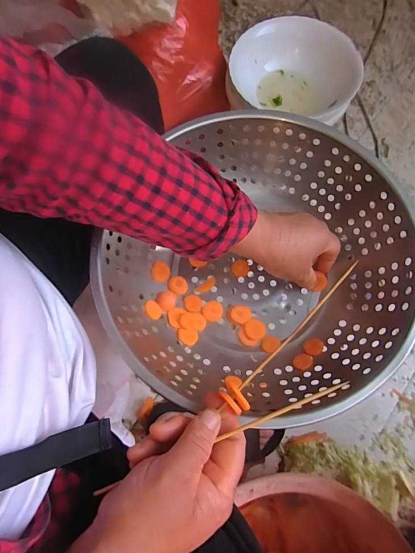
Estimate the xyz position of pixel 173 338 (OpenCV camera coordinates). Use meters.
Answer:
(-0.039, 0.072, 0.380)

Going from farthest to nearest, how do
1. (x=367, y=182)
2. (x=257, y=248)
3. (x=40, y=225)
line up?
(x=40, y=225)
(x=367, y=182)
(x=257, y=248)

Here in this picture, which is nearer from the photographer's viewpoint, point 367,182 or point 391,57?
point 367,182

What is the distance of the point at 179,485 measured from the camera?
0.685ft

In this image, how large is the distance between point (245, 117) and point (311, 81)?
0.380 m

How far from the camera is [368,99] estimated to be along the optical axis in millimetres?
855

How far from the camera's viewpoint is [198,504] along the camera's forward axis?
0.213 meters

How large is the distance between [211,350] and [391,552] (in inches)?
15.75

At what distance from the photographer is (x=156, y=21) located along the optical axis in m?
0.554

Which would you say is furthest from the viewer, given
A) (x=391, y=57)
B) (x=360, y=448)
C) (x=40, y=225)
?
(x=391, y=57)

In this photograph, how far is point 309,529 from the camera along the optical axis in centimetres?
55.5

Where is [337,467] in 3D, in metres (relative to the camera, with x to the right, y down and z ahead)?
(0.246, 0.360, 0.610)

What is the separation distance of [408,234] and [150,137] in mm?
282

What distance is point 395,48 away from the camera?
0.897 metres

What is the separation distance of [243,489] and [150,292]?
316 millimetres

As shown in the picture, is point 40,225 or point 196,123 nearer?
point 196,123

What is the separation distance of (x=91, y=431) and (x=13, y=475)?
6.1 centimetres

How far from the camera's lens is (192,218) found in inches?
10.83

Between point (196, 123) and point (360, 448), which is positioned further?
point (360, 448)

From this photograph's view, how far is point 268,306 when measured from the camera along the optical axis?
0.407 metres

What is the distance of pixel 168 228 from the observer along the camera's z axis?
275 mm

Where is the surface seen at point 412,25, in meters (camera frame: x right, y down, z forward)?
(0.599, -0.733, 0.919)

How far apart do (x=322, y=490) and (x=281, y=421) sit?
10.76 inches
